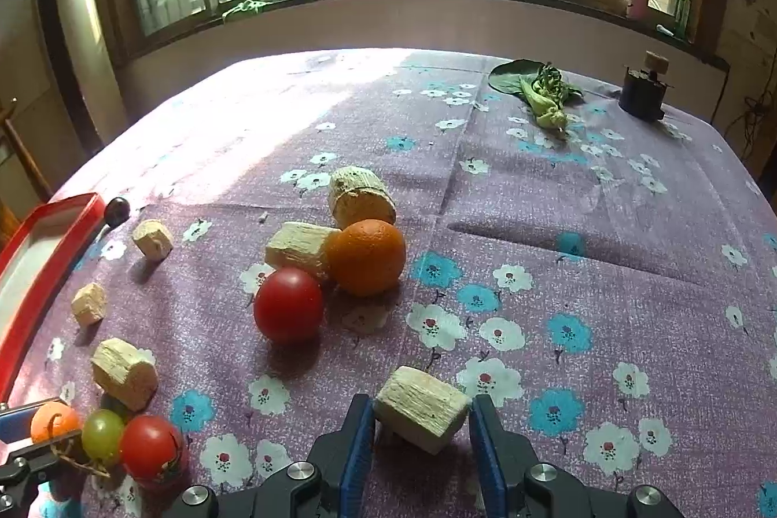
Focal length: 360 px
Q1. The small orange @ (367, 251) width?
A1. Roughly 3.6 cm

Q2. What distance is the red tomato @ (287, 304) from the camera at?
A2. Roughly 14.0 cm

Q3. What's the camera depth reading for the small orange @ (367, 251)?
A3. Roughly 15.2 cm

